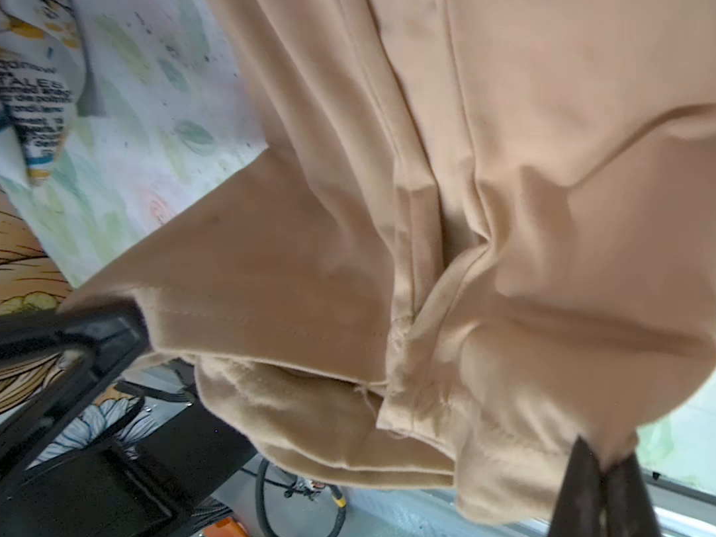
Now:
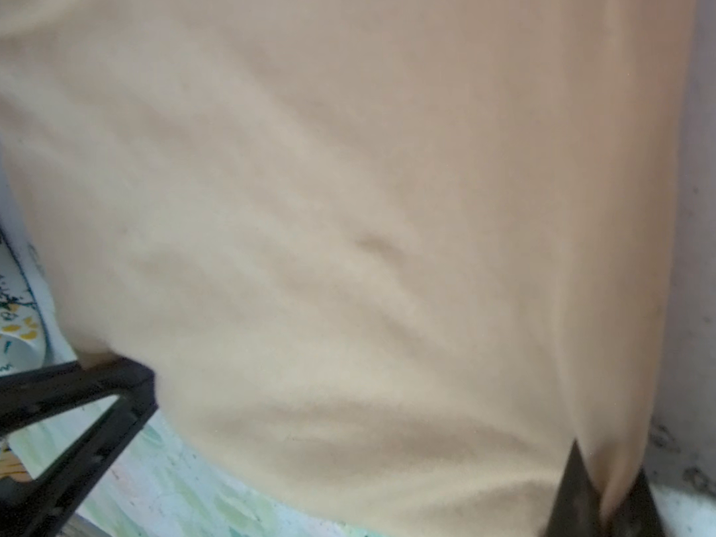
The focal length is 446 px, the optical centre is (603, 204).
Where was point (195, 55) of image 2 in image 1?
out of view
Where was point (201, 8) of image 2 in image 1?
out of view
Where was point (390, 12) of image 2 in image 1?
out of view
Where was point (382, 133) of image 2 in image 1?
out of view
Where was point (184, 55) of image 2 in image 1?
out of view
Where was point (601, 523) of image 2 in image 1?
on the gripper
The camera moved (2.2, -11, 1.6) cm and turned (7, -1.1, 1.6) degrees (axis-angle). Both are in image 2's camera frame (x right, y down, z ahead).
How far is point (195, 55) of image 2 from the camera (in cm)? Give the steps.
Match in image 1: out of view, so can't triangulate
Depth ~ 8.1 cm
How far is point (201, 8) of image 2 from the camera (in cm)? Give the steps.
Match in image 1: out of view, so can't triangulate
Depth ~ 7.7 cm
